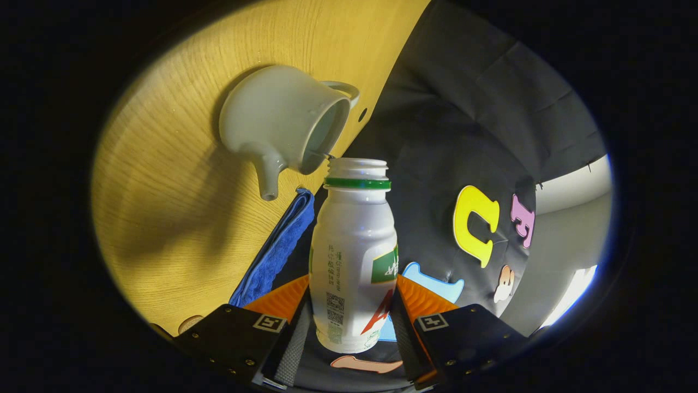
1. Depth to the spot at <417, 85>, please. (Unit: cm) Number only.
51.6
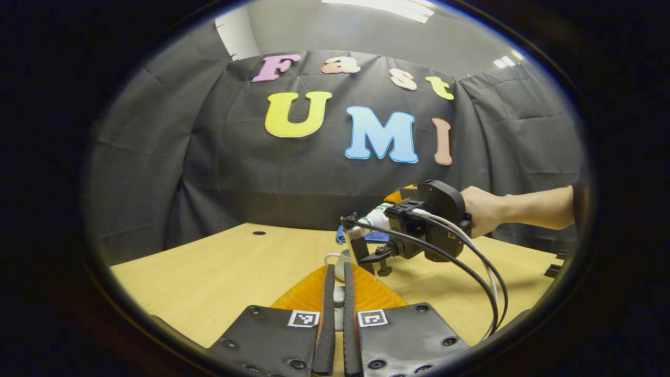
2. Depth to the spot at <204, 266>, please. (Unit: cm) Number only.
27.7
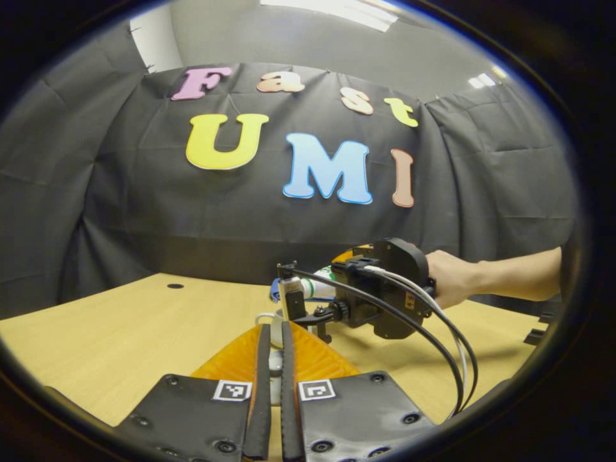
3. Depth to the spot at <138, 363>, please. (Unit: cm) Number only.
15.3
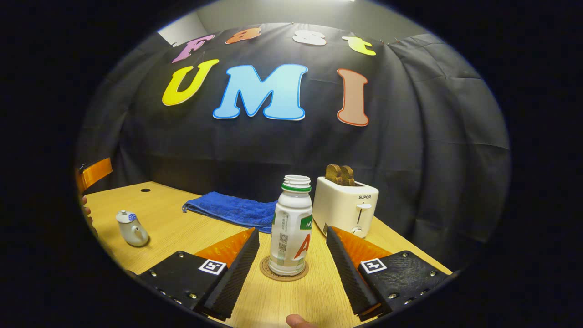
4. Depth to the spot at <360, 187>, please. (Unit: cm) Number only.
32.2
